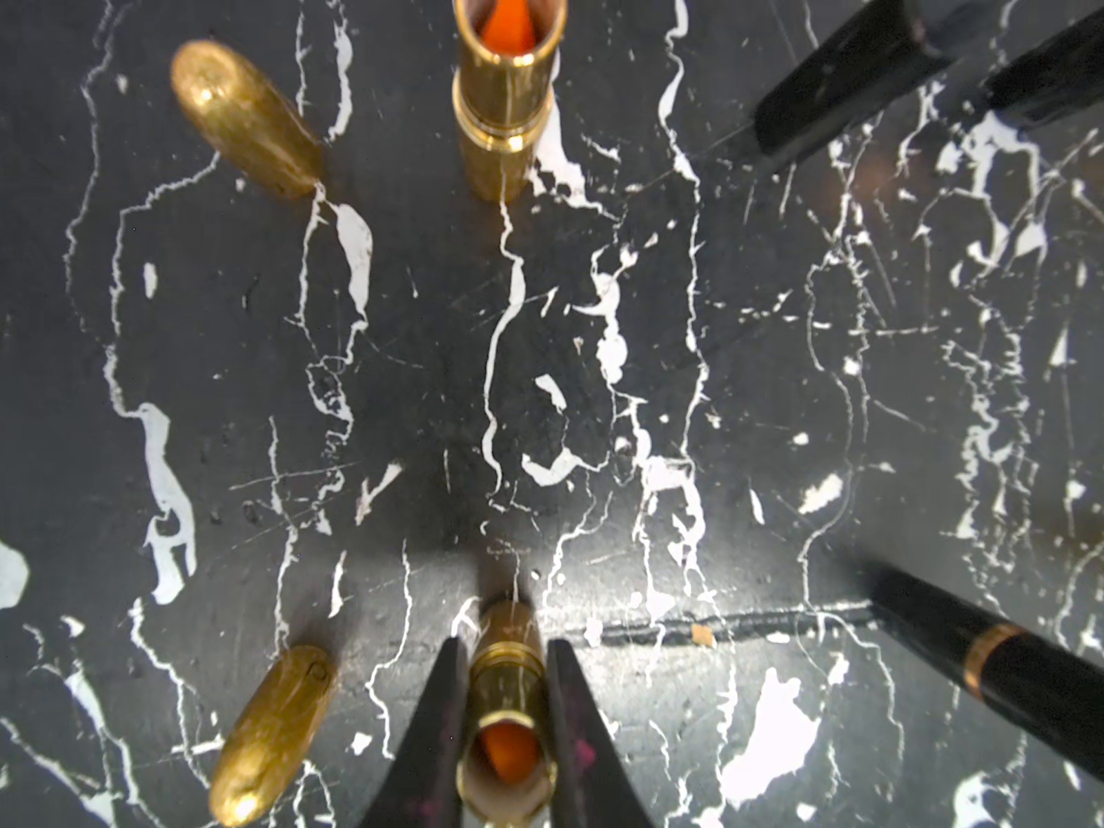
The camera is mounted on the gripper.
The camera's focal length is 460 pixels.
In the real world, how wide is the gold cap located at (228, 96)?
17 mm
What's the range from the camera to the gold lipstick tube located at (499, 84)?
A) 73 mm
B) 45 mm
A
